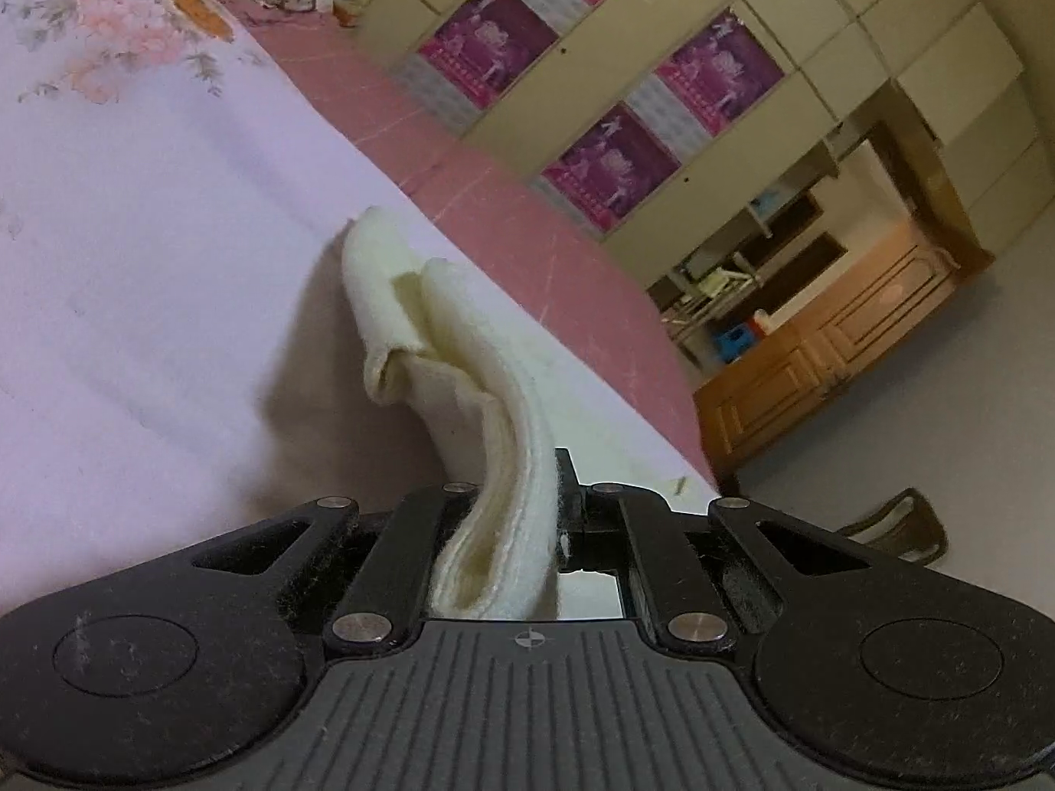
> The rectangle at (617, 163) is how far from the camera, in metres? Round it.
2.36m.
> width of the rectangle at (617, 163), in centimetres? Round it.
46cm.
